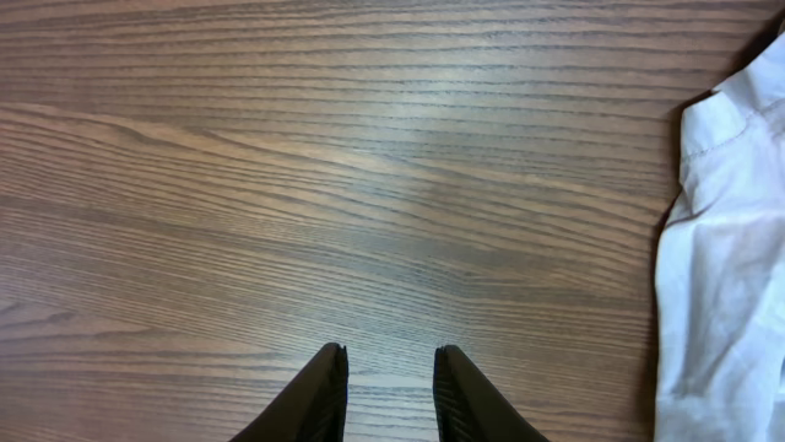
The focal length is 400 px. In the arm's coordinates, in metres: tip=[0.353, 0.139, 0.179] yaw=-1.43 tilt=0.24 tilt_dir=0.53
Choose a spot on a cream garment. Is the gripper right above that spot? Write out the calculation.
Cream garment: at (720, 258)
Where the gripper would land: (415, 214)
Error right in the picture ~ 0.185 m
Error up in the picture ~ -0.017 m
Picture right, in the arm's axes = (cos(yaw), sin(yaw)) = (cos(-1.43), sin(-1.43)) = (0.140, -0.990)
Picture up, in the arm's axes = (-sin(yaw), cos(yaw)) = (0.990, 0.140)
Move = error right * picture right + error up * picture up = 0.185 * (0.140, -0.990) + (-0.017) * (0.990, 0.140) = (0.009, -0.186) m
Target = tip + move = (0.353, 0.139) + (0.009, -0.186) = (0.362, -0.047) m
Length of the move = sqrt(0.009**2 + (-0.186)**2) = 0.186 m
Lined up (within 0.02 m)? 0.186 >= 0.02, so no
